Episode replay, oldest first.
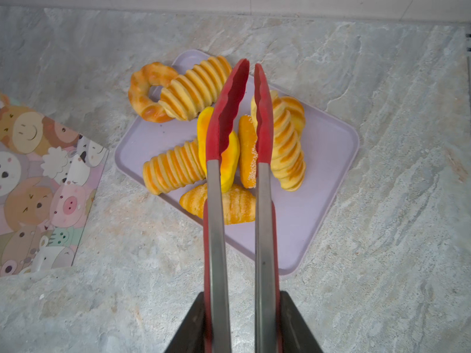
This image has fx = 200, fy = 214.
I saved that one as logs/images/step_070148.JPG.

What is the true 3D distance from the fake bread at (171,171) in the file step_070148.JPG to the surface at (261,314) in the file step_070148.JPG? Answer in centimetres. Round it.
~28 centimeters
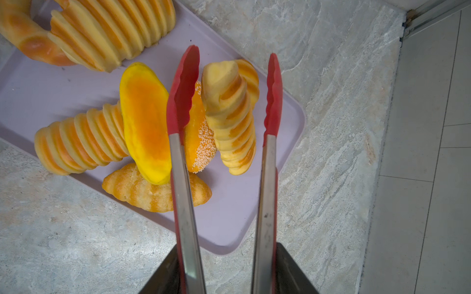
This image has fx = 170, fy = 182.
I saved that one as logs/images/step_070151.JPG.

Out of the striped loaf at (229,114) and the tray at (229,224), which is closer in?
The striped loaf
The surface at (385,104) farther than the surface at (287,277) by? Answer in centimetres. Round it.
~26 centimeters
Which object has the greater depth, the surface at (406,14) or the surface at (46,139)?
The surface at (406,14)
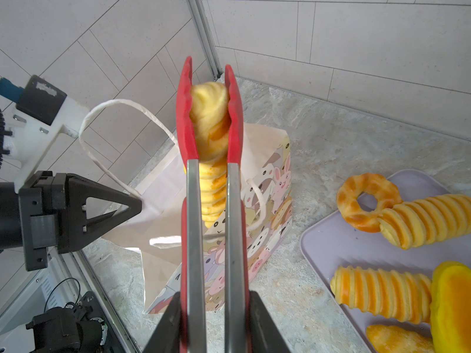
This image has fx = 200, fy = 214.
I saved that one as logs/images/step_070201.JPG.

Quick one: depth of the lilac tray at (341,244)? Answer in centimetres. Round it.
~39 centimeters
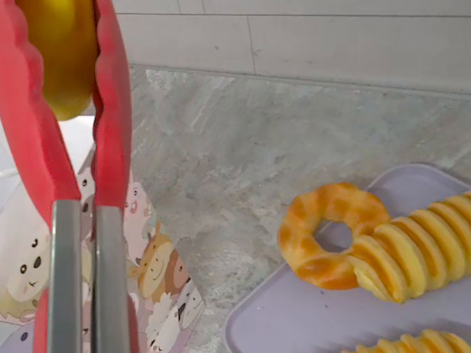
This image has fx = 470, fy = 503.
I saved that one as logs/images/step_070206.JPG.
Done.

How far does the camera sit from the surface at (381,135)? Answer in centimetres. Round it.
~62 centimeters
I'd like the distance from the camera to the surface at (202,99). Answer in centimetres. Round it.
~71 centimeters
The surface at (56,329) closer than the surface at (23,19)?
Yes
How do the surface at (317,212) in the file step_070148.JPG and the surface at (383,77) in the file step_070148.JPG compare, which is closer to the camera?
The surface at (317,212) in the file step_070148.JPG
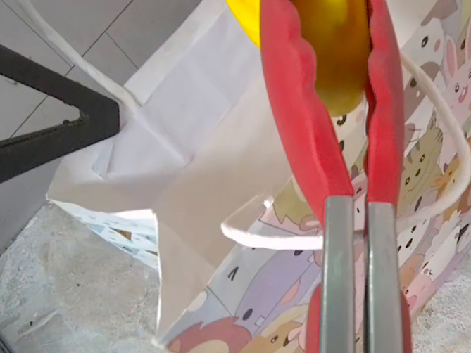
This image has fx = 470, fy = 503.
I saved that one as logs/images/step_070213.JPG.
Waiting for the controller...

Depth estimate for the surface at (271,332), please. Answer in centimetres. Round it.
~24 centimeters
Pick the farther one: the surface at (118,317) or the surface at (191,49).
The surface at (118,317)
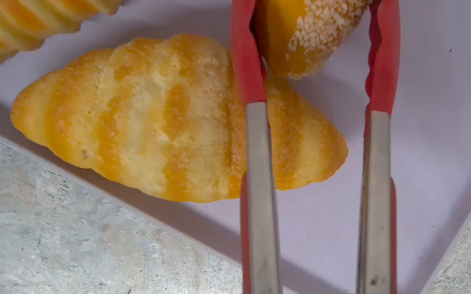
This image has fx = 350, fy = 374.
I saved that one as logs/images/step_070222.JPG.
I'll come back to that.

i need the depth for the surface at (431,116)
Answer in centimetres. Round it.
~18 centimeters
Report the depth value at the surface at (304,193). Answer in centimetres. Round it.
~19 centimeters
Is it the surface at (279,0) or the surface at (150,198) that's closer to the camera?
The surface at (279,0)
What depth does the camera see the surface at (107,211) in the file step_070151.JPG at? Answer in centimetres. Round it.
~24 centimeters
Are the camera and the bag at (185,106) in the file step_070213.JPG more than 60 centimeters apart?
No
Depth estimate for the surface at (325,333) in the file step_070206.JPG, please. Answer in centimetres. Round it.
~48 centimeters
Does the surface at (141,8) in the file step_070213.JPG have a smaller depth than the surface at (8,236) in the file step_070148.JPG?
No
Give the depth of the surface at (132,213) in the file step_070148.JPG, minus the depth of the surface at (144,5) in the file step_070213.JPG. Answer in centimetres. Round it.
-36 centimeters
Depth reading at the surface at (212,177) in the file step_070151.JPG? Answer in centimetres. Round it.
~26 centimeters
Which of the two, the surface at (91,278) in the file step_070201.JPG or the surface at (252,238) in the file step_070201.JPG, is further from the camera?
The surface at (91,278) in the file step_070201.JPG
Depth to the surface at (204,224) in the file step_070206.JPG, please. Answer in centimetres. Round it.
~59 centimeters
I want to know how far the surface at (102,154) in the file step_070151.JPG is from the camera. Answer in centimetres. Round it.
~20 centimeters
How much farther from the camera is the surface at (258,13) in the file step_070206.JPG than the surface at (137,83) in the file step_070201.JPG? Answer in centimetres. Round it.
10 centimeters
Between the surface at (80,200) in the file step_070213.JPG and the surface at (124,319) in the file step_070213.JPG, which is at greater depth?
The surface at (124,319) in the file step_070213.JPG
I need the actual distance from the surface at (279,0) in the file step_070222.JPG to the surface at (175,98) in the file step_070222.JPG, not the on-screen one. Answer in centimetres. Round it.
~5 centimeters
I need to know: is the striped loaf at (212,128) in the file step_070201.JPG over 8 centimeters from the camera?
Yes
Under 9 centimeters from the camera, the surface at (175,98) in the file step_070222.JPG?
No
